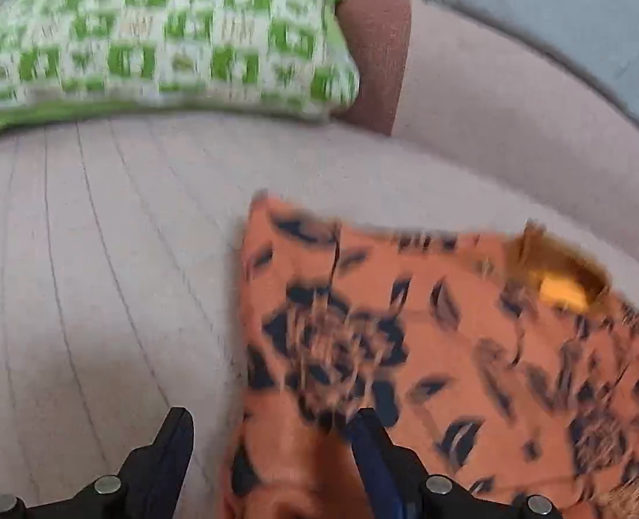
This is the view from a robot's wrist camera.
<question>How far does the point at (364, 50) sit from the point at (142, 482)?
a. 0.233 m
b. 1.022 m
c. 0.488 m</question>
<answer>c</answer>
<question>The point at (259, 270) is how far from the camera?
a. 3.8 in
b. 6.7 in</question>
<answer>b</answer>
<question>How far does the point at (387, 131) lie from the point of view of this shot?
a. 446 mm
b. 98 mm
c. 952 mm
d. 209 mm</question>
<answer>a</answer>
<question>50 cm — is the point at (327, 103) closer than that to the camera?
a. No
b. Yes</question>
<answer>b</answer>
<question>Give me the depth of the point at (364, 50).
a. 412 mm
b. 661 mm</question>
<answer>a</answer>
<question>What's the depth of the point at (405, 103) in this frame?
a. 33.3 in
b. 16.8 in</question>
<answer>b</answer>
